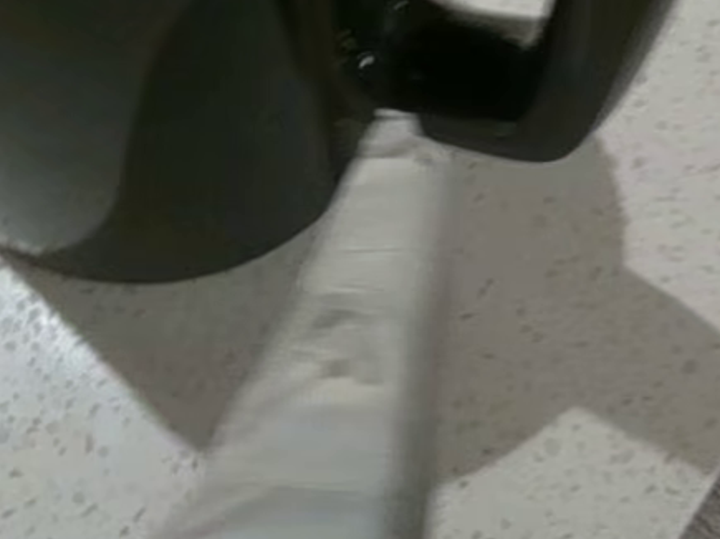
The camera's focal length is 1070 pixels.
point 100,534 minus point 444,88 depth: 57 mm
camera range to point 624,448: 278 mm
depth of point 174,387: 272 mm
